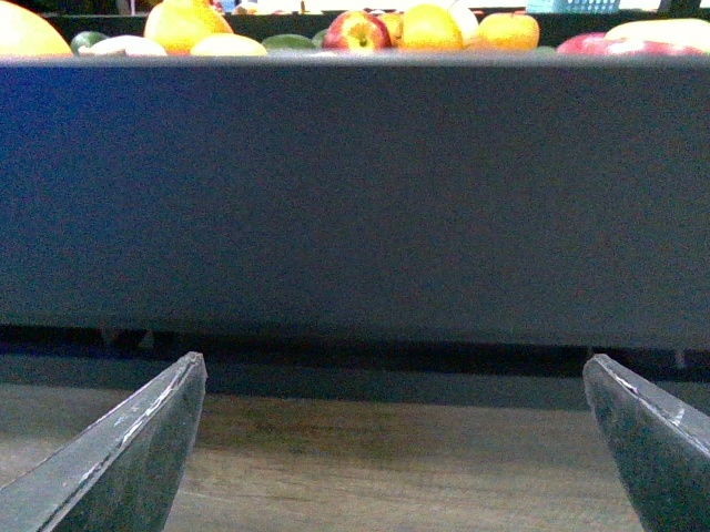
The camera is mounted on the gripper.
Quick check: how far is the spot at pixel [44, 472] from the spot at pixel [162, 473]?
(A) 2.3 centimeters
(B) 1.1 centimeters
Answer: (A)
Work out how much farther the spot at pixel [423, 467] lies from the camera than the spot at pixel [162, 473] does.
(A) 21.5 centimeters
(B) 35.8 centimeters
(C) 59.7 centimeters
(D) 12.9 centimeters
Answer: (B)
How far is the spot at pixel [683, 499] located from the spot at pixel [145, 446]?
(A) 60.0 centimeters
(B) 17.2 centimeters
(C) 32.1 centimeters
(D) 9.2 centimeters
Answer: (D)
